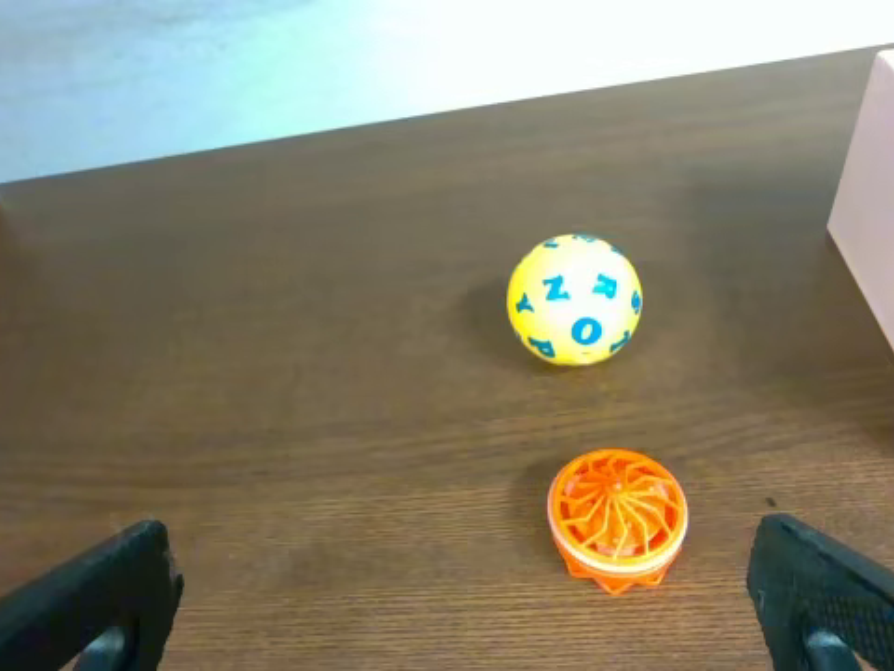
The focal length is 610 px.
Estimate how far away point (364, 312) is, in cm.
38.1
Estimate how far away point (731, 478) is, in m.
0.257
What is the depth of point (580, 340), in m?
0.280
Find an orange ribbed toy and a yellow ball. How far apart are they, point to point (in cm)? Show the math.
Orange ribbed toy: at (613, 502), depth ≈ 22.5 cm
Yellow ball: at (572, 282), depth ≈ 27.4 cm
Gap across the image ≈ 8.6 cm
Depth gap = 27.4 - 22.5 = 4.9 cm
Straight-line distance = √(gap across the image² + depth gap²) = √(8.6² + 4.9²) = 9.9 cm
